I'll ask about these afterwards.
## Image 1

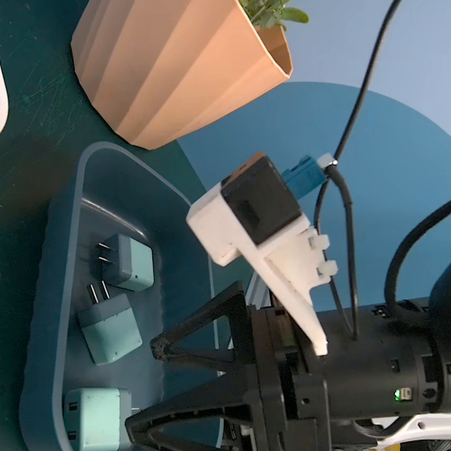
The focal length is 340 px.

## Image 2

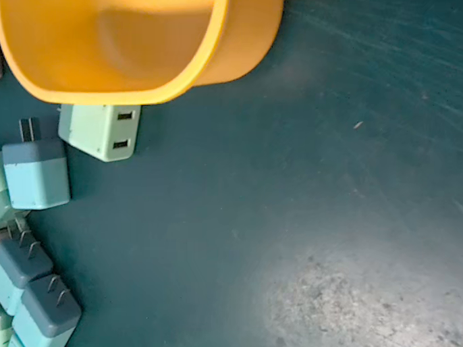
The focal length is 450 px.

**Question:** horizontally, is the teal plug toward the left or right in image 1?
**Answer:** left

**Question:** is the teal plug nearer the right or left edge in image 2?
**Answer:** left

